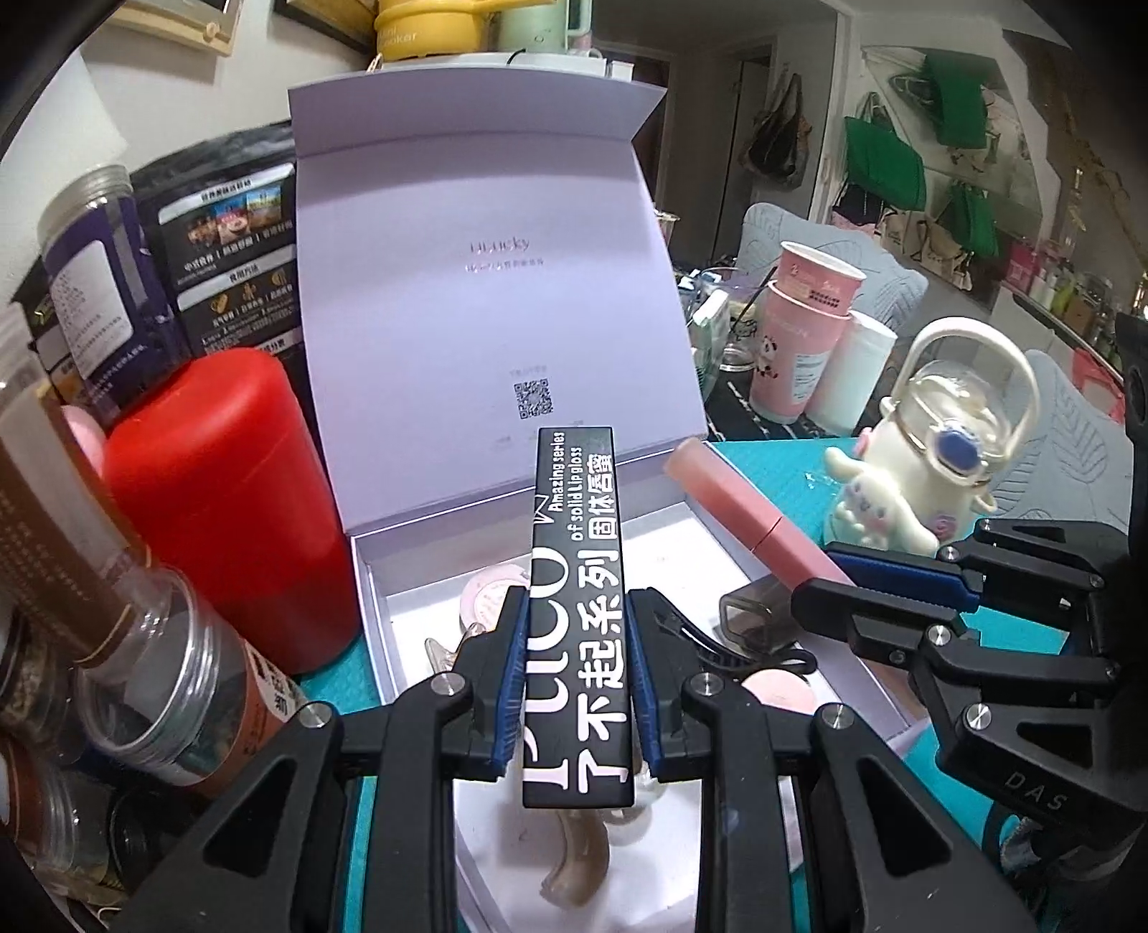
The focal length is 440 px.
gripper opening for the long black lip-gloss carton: 23 millimeters.
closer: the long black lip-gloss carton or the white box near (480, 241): The long black lip-gloss carton.
